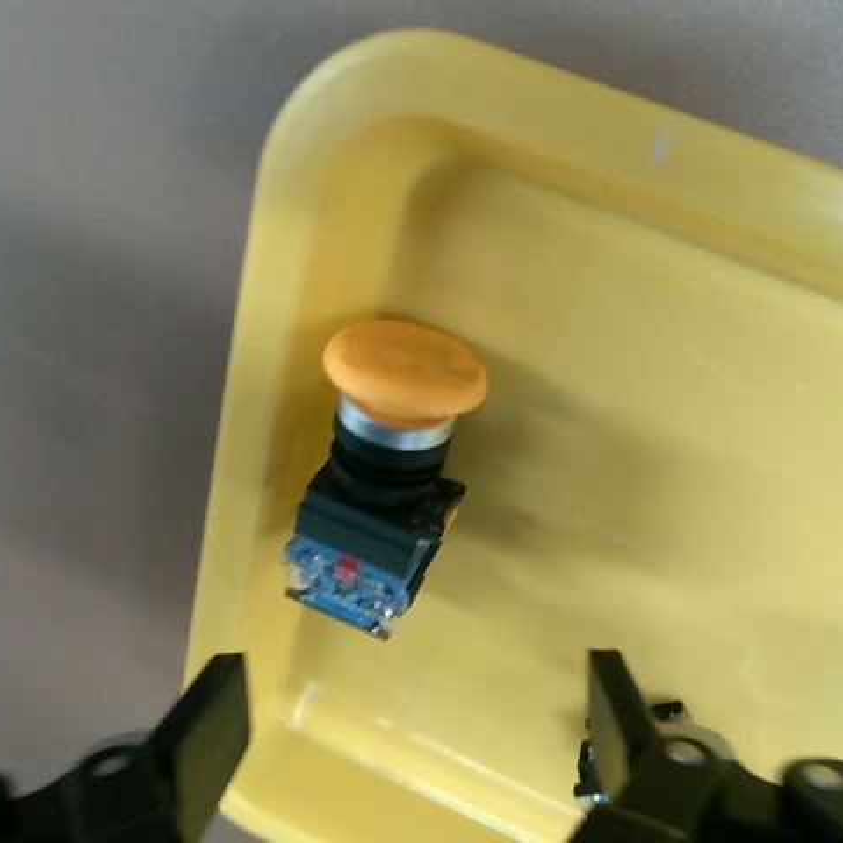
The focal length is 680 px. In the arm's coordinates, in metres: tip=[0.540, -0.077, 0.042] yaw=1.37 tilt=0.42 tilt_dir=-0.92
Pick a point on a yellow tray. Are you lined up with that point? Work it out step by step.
Yellow tray: at (736, 461)
Going straight down, the gripper lands at: (468, 560)
Gap right in the picture ≈ 0.070 m
Gap up in the picture ≈ 0.044 m
Picture right, in the arm's axes = (cos(yaw), sin(yaw)) = (cos(1.37), sin(1.37)) = (0.199, 0.980)
Picture up, in the arm's axes = (-sin(yaw), cos(yaw)) = (-0.980, 0.199)
Move = gap right × picture right + gap up × picture up = 0.070 × (0.199, 0.980) + 0.044 × (-0.980, 0.199) = (-0.029, 0.077) m
Target = tip + move = (0.540, -0.077) + (-0.029, 0.077) = (0.511, 0.000) m
Length of the move = √((-0.029)² + 0.077²) = 0.082 m
Lined up (within 0.02 m)? 0.082 ≥ 0.02, so no
